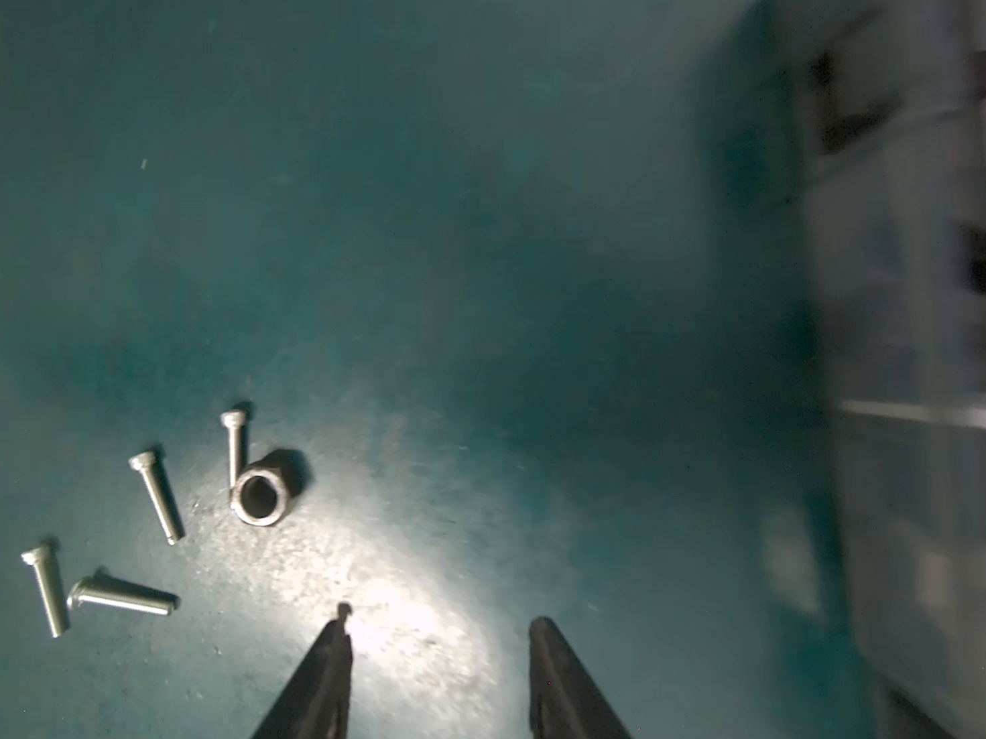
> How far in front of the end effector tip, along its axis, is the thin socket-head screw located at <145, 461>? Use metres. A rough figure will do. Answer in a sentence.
Ignoring sideways offset, the thin socket-head screw located at <145, 461> is ahead of the fingertips along the gripper's pointing direction by 0.09 m.
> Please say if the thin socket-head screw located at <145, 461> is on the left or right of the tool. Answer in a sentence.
Relative to the end effector, the thin socket-head screw located at <145, 461> falls on the left.
